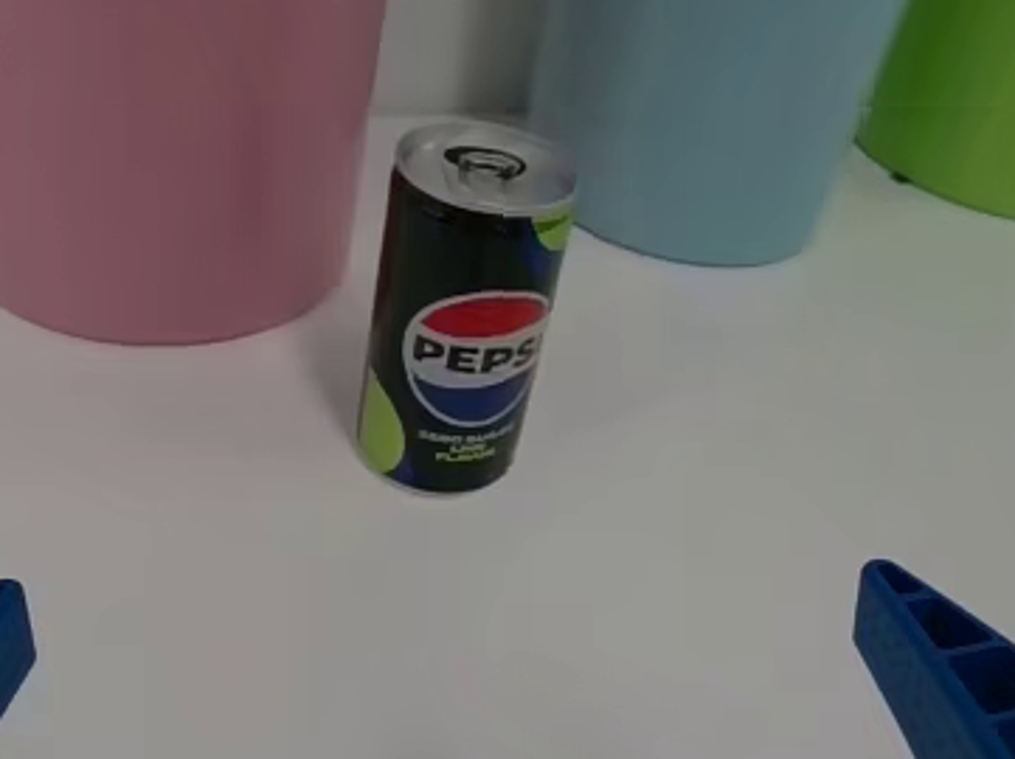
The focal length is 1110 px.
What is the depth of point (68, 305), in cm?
37.6
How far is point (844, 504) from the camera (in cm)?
36.2
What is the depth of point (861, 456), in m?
0.39
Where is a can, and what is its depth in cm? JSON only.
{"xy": [470, 265], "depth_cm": 29.6}
